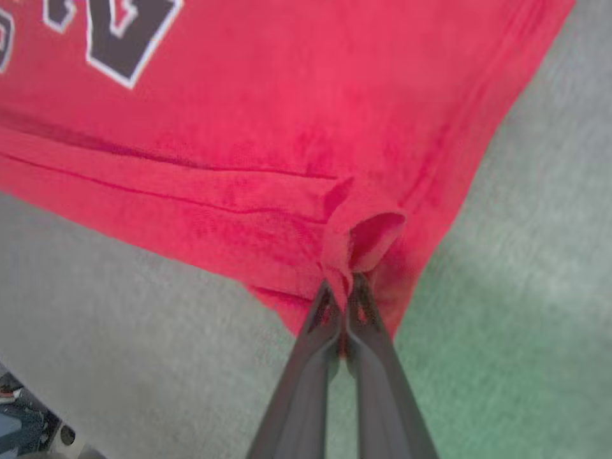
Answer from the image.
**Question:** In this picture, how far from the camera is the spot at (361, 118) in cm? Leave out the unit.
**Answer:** 11.6

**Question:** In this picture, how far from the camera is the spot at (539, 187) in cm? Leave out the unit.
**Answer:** 10.6

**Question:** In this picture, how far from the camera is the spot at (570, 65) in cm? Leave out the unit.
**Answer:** 10.8

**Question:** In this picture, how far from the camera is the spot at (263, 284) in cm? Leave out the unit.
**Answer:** 12.7

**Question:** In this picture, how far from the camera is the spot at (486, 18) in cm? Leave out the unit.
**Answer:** 10.4

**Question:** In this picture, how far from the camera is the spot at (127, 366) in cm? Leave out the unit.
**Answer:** 15.0

